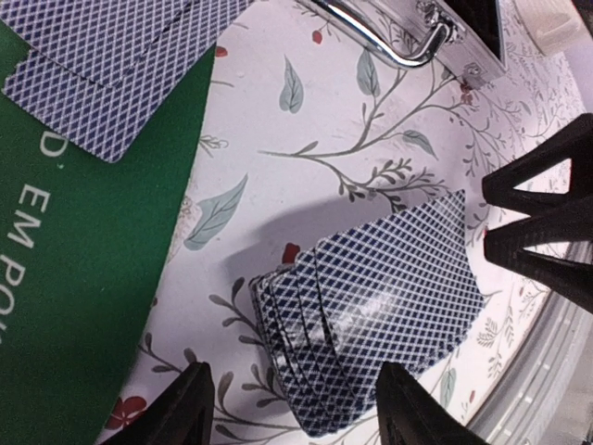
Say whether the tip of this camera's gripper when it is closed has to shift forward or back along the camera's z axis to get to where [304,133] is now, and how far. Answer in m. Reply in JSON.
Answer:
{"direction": "forward", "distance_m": 0.027}

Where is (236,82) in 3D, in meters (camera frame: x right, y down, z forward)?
(-0.022, -0.051, 0.111)

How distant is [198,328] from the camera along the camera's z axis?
0.097 meters

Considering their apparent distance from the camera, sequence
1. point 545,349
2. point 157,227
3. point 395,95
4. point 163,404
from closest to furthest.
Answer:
point 163,404, point 157,227, point 395,95, point 545,349

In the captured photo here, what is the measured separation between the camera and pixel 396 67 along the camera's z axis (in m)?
0.150

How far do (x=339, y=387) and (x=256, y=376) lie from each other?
3.0 centimetres

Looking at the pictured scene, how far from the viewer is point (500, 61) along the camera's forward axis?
147mm

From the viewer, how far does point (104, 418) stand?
7.7 cm

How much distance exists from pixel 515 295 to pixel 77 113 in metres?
0.266

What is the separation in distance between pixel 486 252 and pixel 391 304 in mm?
59

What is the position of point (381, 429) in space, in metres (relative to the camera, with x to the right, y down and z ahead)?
(0.029, 0.069, 0.085)

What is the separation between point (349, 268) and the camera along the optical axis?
4.09 inches

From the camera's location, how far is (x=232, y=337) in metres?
0.101

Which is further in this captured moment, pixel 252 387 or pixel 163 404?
pixel 252 387

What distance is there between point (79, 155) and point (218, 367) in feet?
0.275

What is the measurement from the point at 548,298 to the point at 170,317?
0.993 feet

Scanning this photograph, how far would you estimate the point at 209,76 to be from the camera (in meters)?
0.104

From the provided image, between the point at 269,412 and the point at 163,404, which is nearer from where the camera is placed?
the point at 163,404

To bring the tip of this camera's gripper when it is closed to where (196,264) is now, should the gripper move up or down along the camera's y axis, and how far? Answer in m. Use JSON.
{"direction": "up", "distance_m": 0.037}

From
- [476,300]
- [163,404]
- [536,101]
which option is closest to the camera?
[163,404]

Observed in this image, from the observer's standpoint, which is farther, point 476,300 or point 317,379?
point 476,300

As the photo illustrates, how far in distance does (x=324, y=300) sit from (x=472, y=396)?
14.6 centimetres

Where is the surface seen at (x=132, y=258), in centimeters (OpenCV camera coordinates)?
(-5.0, 1.2, 8.9)

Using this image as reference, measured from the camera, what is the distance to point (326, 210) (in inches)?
4.80

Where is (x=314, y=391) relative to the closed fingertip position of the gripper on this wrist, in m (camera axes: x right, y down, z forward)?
(0.007, 0.006, 0.001)

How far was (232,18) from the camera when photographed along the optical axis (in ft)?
0.308

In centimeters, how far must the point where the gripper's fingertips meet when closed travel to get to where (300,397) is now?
0.8
